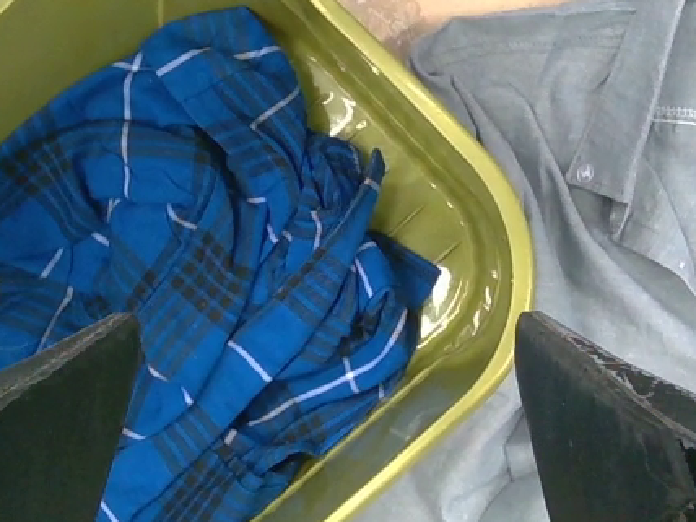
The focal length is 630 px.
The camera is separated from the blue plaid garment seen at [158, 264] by 0.374 m.
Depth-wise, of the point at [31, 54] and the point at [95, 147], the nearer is the point at [31, 54].
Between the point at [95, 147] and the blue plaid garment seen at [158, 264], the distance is 0.079 m.
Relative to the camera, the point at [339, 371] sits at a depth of 0.384 m.
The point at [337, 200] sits 0.358 m from the camera.
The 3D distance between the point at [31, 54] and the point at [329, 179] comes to 0.169 m.
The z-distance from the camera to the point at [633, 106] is 0.335 m.
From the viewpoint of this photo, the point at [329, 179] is 0.362 m away.
